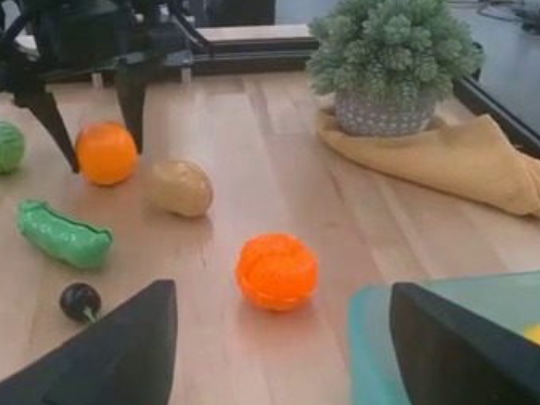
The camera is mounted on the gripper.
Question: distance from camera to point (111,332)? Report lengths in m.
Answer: Estimated at 0.075 metres.

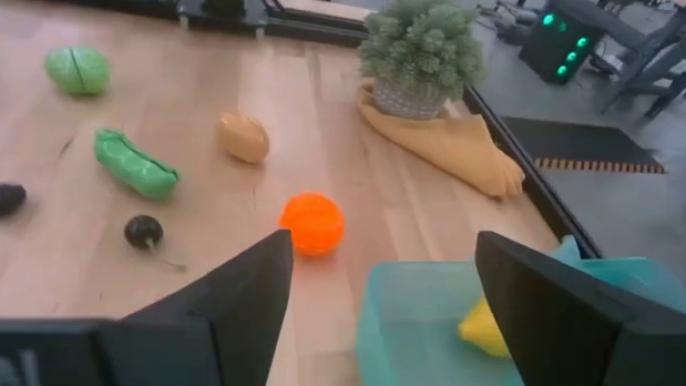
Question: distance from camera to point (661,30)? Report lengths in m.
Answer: Estimated at 2.530 metres.

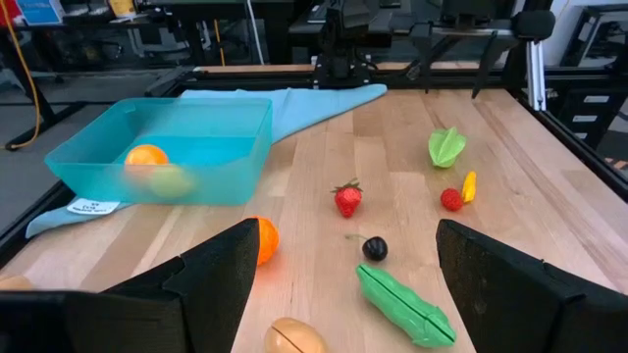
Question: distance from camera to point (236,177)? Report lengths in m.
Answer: Estimated at 0.375 metres.

